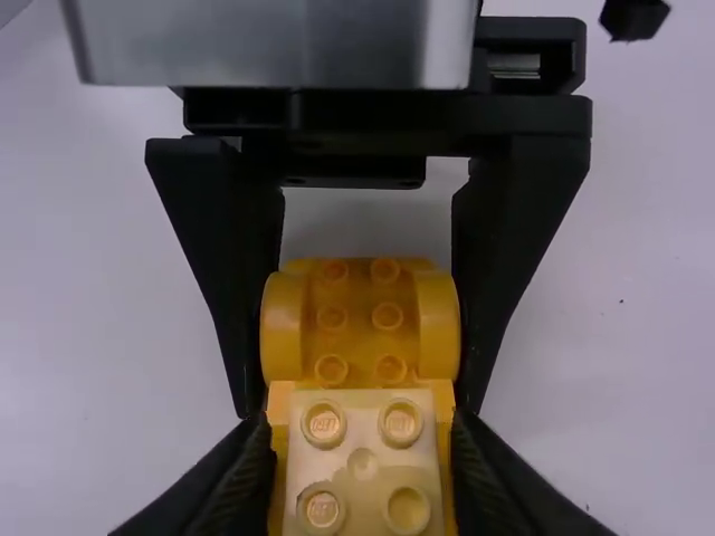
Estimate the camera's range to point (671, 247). 17.4 cm
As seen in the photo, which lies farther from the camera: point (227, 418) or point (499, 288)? point (227, 418)
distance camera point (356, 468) 9.1 cm
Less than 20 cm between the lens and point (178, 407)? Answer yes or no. yes
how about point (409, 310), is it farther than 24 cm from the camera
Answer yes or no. no
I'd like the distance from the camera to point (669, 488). 12.5 cm
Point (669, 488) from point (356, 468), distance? 9.8 cm
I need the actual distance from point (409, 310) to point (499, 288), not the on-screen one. 2.4 cm
